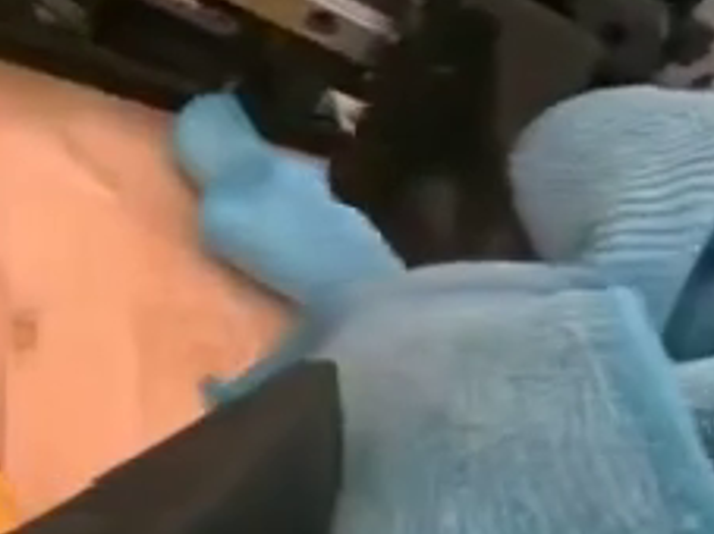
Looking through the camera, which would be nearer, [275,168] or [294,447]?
[294,447]

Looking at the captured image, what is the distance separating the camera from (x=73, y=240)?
16.82 inches

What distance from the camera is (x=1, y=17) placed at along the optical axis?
46.2cm

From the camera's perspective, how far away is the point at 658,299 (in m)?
0.105

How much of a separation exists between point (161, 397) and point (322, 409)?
305 mm

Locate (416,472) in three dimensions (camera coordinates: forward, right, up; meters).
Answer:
(0.102, 0.006, -0.020)

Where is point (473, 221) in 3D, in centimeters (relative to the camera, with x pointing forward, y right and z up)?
(18.0, 2.1, 0.8)

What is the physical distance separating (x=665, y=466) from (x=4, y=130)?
405mm

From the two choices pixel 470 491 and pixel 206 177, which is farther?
pixel 206 177

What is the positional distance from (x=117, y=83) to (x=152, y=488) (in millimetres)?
442

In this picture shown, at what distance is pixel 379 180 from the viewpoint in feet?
0.658

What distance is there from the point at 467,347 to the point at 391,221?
94 millimetres

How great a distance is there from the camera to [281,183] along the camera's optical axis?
0.471 meters

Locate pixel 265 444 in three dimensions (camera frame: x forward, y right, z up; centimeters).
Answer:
(8.8, -0.7, -1.5)

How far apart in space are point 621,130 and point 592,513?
0.164 ft

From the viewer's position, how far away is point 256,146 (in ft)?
1.594

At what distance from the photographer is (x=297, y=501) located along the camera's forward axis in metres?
0.095

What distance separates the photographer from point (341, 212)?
46.7 centimetres

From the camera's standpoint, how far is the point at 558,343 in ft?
0.321

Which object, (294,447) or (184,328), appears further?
(184,328)

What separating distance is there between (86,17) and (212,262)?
13.0 cm
